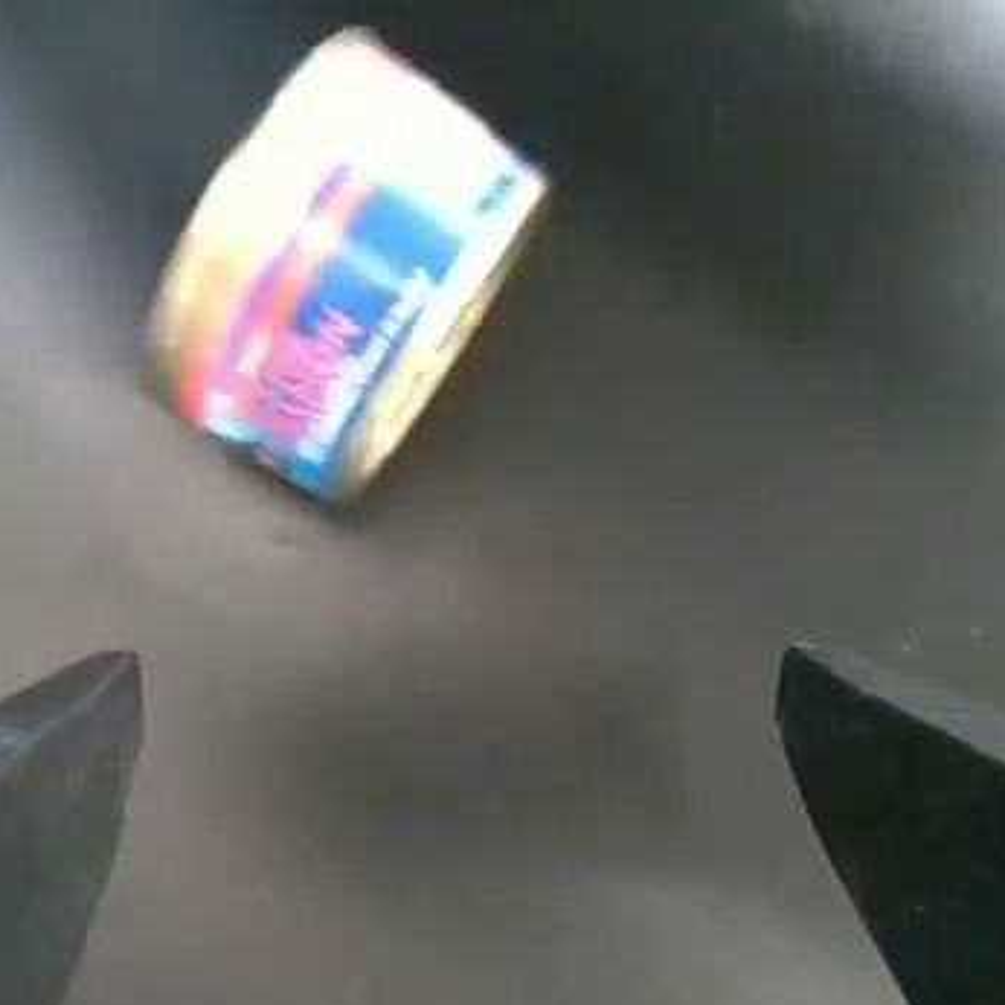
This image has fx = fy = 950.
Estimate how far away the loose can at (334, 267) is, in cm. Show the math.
Physical span ≈ 8.1 cm
Edge pixels: (226, 442), (446, 90)
Apparent span = √((446 - 226)² + (442 - 90)²) = 415 px
Distance = focal length · physical span / apparent span = 950 · 8.1 / 415 = 18.5 cm
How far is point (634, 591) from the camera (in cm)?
23.3
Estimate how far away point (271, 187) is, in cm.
17.2
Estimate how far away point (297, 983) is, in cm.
22.4
